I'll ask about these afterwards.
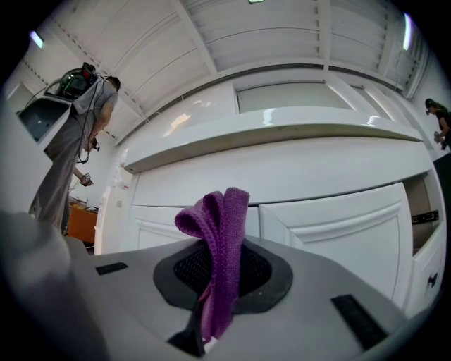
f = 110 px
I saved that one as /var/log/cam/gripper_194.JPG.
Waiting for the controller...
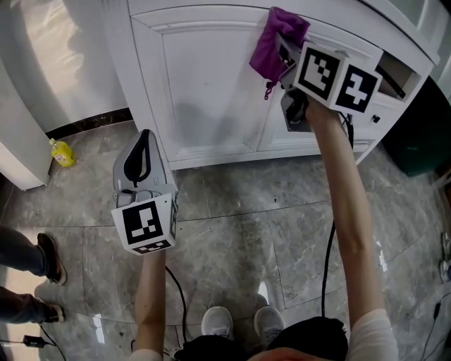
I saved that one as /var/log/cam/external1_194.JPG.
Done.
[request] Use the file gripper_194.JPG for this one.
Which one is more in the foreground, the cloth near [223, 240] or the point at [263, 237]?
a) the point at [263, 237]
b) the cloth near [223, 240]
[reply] b) the cloth near [223, 240]
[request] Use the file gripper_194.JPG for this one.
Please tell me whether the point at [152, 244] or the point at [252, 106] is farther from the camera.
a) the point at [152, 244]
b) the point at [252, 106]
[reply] b) the point at [252, 106]
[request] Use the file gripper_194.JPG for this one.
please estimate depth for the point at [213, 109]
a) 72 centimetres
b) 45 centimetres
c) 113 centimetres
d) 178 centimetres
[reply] c) 113 centimetres
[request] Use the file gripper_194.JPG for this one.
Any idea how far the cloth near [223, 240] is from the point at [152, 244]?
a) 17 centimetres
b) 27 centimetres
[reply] a) 17 centimetres
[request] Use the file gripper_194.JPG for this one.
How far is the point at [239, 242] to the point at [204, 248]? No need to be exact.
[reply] 3 centimetres.
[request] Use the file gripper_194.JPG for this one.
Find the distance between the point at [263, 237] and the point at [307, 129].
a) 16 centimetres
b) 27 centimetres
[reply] a) 16 centimetres
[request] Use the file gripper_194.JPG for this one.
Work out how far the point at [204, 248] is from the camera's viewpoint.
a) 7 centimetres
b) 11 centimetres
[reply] a) 7 centimetres
